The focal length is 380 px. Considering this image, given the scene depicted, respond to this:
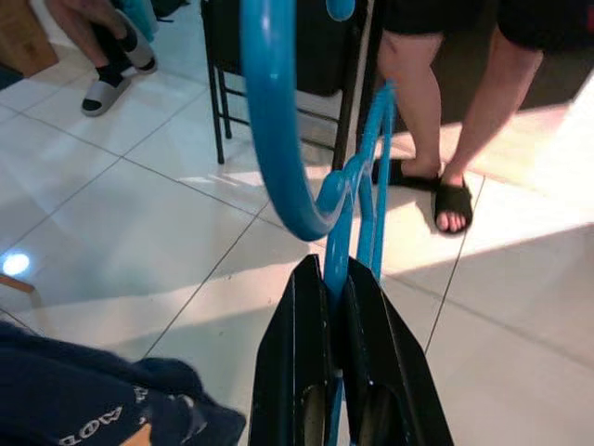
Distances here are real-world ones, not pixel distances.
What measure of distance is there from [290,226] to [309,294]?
2.2 centimetres

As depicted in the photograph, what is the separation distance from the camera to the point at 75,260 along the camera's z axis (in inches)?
40.29

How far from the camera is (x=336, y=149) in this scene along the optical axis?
1.03 m

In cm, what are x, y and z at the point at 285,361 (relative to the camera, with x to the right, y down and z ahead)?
(-0.2, 2.6, 6.7)

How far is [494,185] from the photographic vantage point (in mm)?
1131

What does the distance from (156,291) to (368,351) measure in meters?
0.97

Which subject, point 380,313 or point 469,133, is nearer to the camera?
point 380,313

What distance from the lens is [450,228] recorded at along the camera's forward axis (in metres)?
1.02

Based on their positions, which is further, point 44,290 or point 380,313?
point 44,290

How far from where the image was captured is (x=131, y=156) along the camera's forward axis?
1272 mm

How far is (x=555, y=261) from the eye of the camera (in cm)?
95.4

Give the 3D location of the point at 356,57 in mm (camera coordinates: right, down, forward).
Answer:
(136, -367, 859)

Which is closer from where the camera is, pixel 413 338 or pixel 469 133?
pixel 413 338

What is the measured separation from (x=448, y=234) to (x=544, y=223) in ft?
0.88

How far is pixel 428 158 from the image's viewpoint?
1073 mm

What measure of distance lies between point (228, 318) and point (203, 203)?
1.223 ft

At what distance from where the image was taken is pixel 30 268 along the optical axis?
101.9 centimetres

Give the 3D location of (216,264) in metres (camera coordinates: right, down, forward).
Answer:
(-0.211, 0.122, 0.982)

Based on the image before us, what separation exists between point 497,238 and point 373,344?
1.08 metres

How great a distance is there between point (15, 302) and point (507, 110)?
1.31m

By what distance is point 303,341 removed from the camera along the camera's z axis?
0.230 feet
